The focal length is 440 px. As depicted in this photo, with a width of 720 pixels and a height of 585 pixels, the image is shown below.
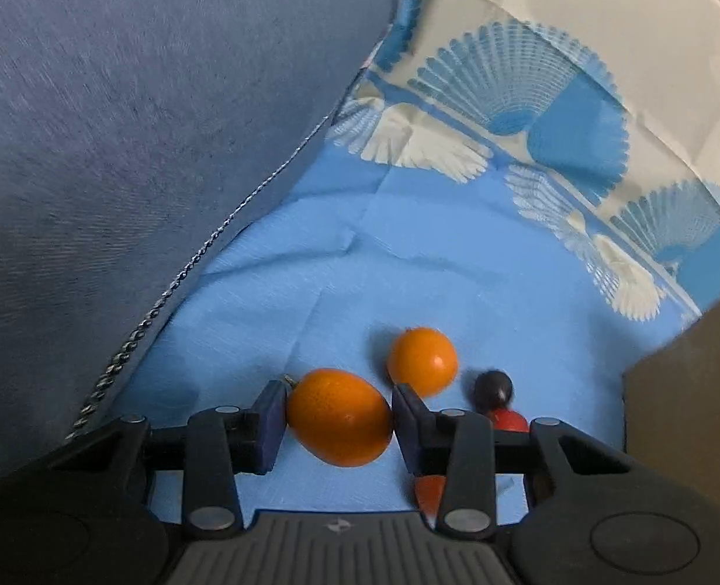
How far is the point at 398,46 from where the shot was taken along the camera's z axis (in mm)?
412

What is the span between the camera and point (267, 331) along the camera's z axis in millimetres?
225

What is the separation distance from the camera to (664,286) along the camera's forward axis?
19.60 inches

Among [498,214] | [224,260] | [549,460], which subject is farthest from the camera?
[498,214]

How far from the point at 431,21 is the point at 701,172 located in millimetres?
389

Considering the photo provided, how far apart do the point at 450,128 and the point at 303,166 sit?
224 mm

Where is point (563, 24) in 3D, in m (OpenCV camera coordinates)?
(0.224, -0.288, 0.369)

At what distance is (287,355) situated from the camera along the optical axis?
22.1 centimetres

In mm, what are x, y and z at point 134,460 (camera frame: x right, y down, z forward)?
(-44, 33, 72)

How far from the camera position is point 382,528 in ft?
0.195

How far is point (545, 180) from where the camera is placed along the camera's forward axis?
1.567 ft

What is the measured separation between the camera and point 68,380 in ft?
0.359

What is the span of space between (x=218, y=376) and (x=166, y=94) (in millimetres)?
131

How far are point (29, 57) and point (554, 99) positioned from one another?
488 mm

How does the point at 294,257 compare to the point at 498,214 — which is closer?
the point at 294,257

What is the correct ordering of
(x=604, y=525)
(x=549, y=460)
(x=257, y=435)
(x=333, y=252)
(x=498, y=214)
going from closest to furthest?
(x=604, y=525) < (x=549, y=460) < (x=257, y=435) < (x=333, y=252) < (x=498, y=214)

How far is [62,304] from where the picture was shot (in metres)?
0.092

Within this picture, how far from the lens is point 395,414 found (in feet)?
0.450

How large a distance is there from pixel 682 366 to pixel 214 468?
372 millimetres

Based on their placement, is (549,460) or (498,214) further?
(498,214)

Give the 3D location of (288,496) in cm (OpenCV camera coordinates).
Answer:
(-3.1, 9.1, 17.8)

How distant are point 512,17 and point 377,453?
442 mm
